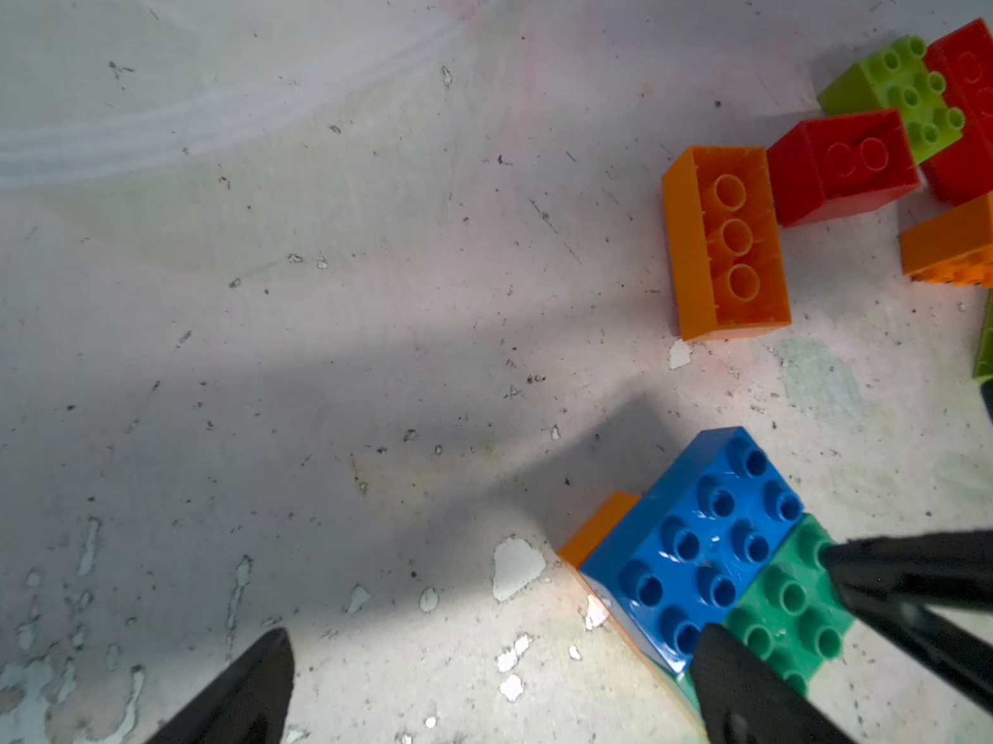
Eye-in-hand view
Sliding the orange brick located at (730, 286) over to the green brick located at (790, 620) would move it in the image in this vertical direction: down.
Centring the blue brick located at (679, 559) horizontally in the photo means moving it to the left.
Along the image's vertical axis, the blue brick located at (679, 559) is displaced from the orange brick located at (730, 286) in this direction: down.
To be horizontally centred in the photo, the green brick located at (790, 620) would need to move left.
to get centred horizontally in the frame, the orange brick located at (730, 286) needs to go left.
